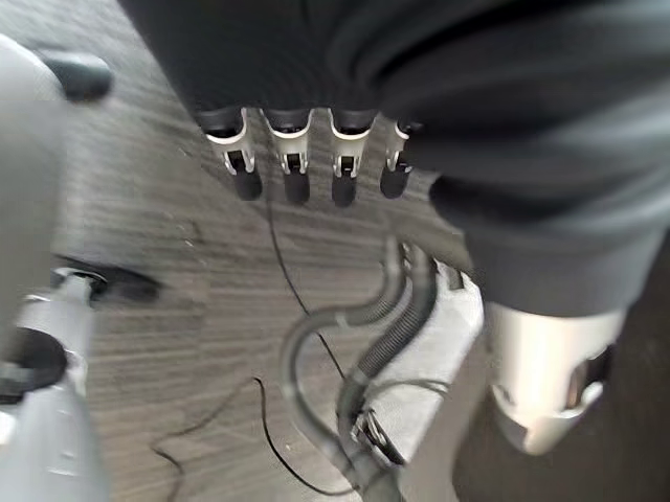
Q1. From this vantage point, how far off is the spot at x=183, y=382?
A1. 27.7 in

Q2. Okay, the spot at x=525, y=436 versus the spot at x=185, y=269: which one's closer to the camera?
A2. the spot at x=525, y=436

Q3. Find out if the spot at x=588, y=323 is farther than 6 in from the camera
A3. no

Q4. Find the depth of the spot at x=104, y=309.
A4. 22.0 in

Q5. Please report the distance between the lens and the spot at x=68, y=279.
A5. 19.7 in

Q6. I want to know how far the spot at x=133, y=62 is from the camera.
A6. 17.3 in

